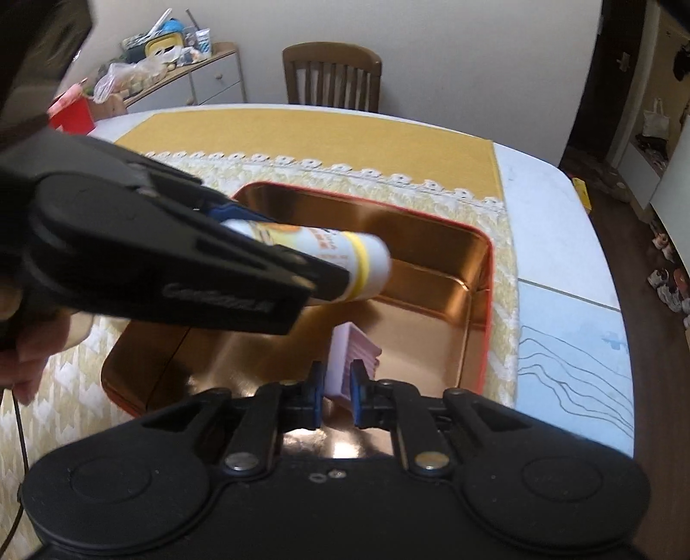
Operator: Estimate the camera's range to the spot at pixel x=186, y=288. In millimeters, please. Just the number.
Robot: 78
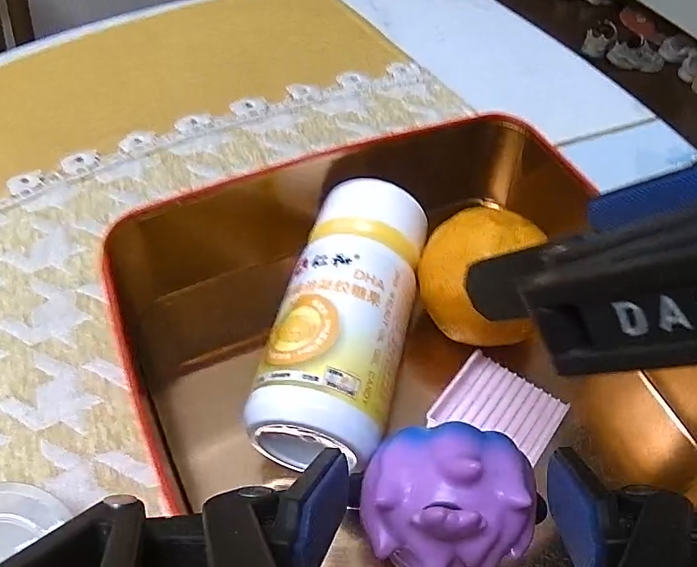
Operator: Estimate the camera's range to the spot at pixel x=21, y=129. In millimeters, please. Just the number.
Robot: 349
